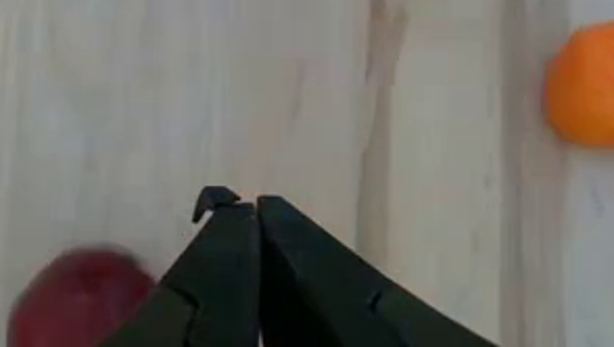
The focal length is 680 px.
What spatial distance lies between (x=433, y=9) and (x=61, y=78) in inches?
5.27

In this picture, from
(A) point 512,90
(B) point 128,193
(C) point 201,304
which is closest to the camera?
(C) point 201,304

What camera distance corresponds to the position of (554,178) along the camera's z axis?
0.24 m

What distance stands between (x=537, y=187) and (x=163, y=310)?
0.20 meters

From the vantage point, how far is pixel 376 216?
234mm

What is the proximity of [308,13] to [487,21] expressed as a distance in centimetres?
6.3

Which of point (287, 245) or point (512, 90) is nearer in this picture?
point (287, 245)

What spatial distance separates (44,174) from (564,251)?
6.85 inches

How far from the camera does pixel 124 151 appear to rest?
0.737 ft

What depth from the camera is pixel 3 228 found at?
21.5 cm

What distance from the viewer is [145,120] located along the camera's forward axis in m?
0.23

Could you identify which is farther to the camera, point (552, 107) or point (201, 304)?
point (552, 107)

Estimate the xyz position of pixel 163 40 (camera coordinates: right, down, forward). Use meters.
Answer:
(-0.051, -0.046, 0.231)

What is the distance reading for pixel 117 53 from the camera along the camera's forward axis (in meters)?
0.23

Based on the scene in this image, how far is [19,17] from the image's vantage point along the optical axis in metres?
0.23

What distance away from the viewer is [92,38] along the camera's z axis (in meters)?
0.23

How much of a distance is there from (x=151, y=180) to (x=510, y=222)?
12.0 cm

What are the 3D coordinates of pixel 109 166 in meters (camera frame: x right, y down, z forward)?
(-0.067, -0.002, 0.223)

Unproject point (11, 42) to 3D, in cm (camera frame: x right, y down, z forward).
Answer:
(-10.4, -4.6, 22.3)

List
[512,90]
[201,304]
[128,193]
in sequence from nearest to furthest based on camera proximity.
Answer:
[201,304] < [128,193] < [512,90]

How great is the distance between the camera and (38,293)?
0.19 meters

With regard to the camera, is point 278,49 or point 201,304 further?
point 278,49
